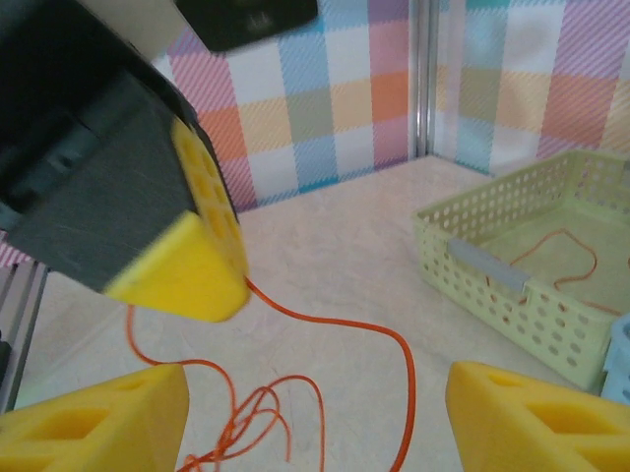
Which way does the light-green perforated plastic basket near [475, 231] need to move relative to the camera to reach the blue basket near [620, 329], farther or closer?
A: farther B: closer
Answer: B
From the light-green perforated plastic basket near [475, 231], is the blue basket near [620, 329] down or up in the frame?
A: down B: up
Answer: A
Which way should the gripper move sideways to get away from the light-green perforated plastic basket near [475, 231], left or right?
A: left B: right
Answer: A
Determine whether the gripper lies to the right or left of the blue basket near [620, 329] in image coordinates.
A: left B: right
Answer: A
